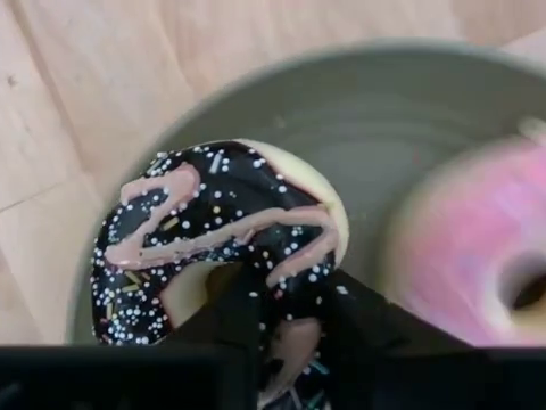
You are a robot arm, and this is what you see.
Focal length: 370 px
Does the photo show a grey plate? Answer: Yep
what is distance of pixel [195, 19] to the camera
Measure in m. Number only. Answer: 0.133
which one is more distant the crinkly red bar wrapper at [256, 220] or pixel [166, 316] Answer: Not visible
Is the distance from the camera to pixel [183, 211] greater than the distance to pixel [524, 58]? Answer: Nope
